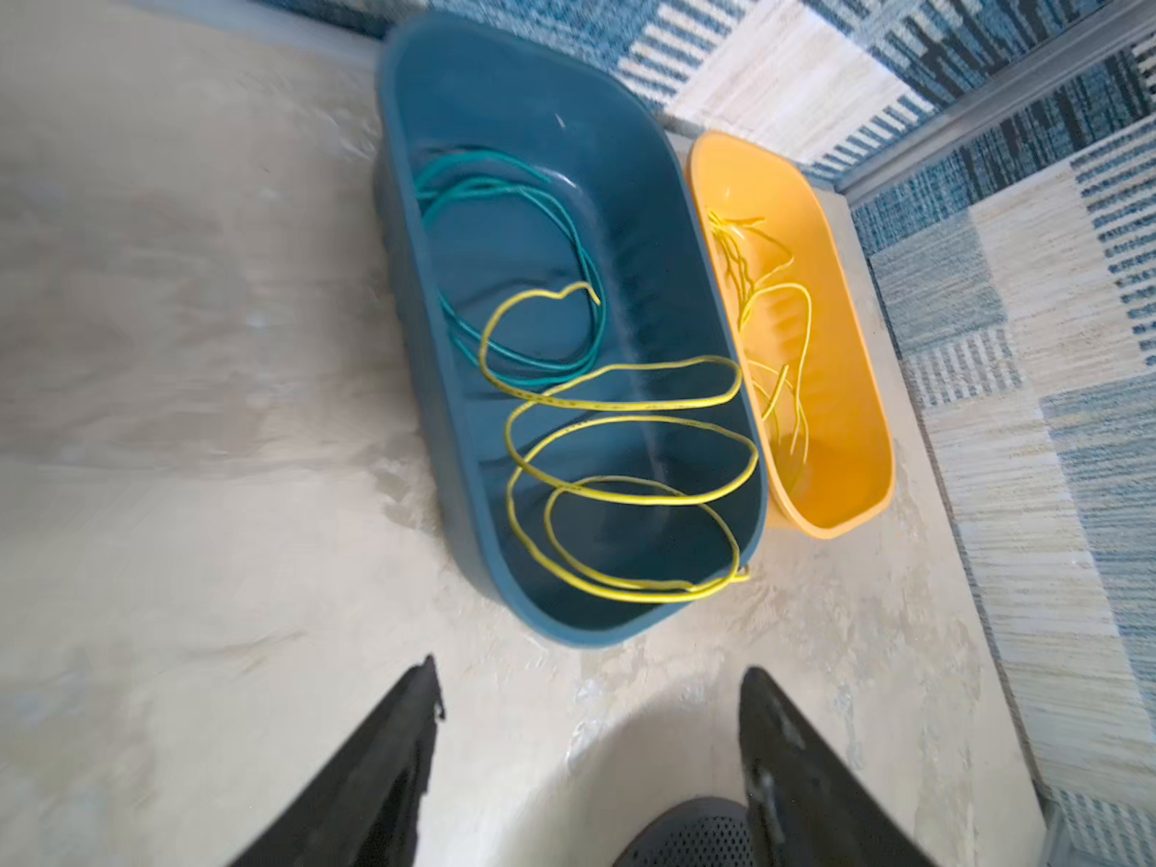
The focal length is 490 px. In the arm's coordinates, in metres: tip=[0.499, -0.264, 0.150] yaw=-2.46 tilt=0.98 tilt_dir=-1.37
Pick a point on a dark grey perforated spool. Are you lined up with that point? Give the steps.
Dark grey perforated spool: pixel (700, 835)
Spot straight below the gripper: (395, 659)
Error right in the picture ≈ 0.168 m
Error up in the picture ≈ -0.088 m
Picture right, in the arm's axes = (cos(yaw), sin(yaw)) = (cos(-2.46), sin(-2.46)) = (-0.777, -0.630)
Picture up, in the arm's axes = (-sin(yaw), cos(yaw)) = (0.630, -0.777)
Move = error right × picture right + error up × picture up = 0.168 × (-0.777, -0.630) + (-0.088) × (0.630, -0.777) = (-0.186, -0.037) m
Target = tip + move = (0.499, -0.264) + (-0.186, -0.037) = (0.313, -0.301) m
Distance to move = √((-0.186)² + (-0.037)²) = 0.190 m
Lined up (within 0.02 m)? 0.190 ≥ 0.02, so no
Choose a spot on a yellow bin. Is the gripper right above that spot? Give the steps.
Yellow bin: pixel (835, 471)
Spot straight below the gripper: (395, 659)
Error right in the picture ≈ 0.304 m
Error up in the picture ≈ 0.110 m
Picture right, in the arm's axes = (cos(yaw), sin(yaw)) = (cos(-2.46), sin(-2.46)) = (-0.777, -0.630)
Picture up, in the arm's axes = (-sin(yaw), cos(yaw)) = (0.630, -0.777)
Move = error right × picture right + error up × picture up = 0.304 × (-0.777, -0.630) + 0.110 × (0.630, -0.777) = (-0.167, -0.277) m
Target = tip + move = (0.499, -0.264) + (-0.167, -0.277) = (0.332, -0.541) m
Distance to move = √((-0.167)² + (-0.277)²) = 0.323 m
Lined up (within 0.02 m)? 0.323 ≥ 0.02, so no
